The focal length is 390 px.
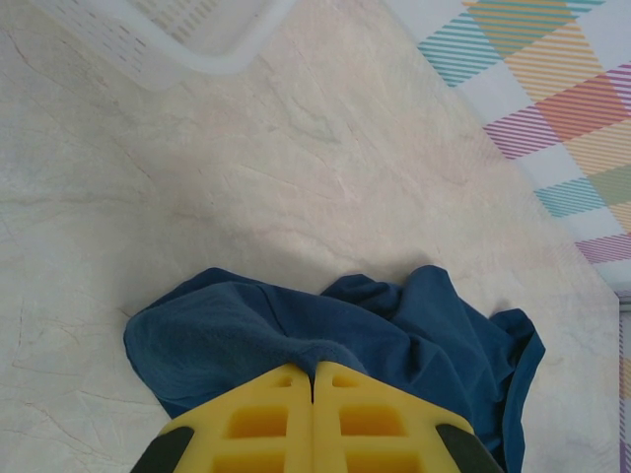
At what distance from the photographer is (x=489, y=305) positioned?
53.0cm

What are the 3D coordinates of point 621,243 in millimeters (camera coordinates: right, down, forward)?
(594, 12, 729)

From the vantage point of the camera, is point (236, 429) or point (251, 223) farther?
point (251, 223)

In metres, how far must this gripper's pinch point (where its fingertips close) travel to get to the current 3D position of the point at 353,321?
0.24

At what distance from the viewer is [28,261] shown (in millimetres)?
237

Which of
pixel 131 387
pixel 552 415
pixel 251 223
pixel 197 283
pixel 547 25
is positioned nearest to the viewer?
pixel 131 387

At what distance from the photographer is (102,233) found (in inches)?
10.39

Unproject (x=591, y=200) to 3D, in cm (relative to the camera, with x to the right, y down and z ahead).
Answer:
(49.0, -6.5, 66.7)

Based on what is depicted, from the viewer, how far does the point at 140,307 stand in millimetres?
270

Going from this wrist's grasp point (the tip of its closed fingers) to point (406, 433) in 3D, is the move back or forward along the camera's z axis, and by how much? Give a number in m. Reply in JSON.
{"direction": "back", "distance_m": 0.029}

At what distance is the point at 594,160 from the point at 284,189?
53.2 cm

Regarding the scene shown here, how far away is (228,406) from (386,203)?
0.39m

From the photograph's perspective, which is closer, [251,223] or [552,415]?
[251,223]

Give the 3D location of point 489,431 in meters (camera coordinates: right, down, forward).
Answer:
(0.219, 0.236, 0.467)

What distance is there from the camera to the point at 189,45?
32.3 centimetres

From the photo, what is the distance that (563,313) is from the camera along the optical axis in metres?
0.67

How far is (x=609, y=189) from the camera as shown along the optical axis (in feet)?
2.08

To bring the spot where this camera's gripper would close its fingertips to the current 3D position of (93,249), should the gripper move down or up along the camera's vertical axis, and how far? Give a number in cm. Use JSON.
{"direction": "up", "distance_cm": 2.7}

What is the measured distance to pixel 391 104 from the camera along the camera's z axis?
484mm

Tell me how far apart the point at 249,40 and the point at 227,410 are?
0.23 m

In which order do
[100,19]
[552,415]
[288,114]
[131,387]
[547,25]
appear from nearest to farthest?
[100,19], [131,387], [288,114], [547,25], [552,415]

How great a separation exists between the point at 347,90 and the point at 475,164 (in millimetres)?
255

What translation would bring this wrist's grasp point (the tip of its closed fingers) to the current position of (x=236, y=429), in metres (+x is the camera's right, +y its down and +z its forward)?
(-0.014, 0.000, -0.022)

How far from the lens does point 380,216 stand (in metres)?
0.43

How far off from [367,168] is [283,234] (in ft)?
0.46

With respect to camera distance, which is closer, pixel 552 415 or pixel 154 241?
pixel 154 241

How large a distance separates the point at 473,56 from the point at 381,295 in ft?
1.24
